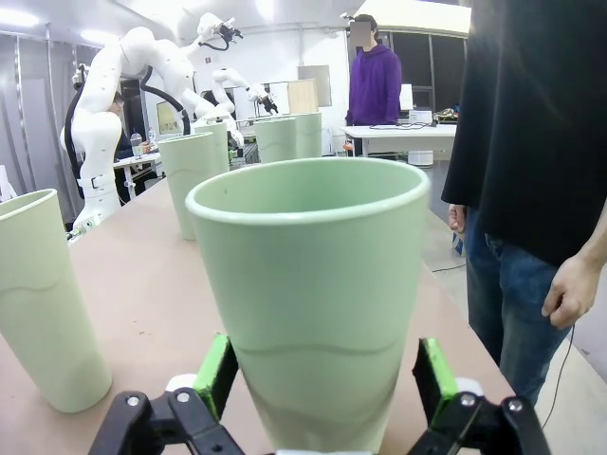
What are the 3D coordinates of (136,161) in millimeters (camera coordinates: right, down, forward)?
(-1266, -588, 2297)

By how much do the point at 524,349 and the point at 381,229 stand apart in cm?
62.5

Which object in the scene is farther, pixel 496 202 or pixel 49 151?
pixel 49 151

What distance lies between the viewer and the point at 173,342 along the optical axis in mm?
289

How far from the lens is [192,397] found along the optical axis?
0.088 m

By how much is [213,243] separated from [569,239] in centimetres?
52.1

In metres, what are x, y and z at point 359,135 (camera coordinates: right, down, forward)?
(0.312, -0.584, 1.817)

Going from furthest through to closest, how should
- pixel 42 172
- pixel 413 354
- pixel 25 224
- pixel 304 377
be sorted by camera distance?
pixel 42 172, pixel 413 354, pixel 25 224, pixel 304 377

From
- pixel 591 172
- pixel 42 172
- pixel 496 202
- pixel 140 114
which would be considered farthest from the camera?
pixel 140 114

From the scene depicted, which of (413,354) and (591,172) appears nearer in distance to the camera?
(413,354)

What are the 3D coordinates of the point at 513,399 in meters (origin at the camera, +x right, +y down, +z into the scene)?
(0.062, 0.048, 0.080)

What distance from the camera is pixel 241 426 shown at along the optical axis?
0.202 m

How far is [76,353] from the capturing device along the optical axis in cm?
19.6

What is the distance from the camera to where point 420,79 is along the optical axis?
19.163 ft

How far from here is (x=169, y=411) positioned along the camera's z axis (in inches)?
3.37

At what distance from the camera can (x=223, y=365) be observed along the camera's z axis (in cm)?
11.3

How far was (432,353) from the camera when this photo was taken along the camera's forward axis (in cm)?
11.2

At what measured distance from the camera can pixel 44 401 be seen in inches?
8.15

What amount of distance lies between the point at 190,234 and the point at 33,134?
368.7 cm

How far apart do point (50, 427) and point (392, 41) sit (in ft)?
22.320

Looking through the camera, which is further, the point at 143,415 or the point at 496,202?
the point at 496,202

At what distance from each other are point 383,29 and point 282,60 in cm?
196.1

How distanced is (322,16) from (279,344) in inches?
235.66
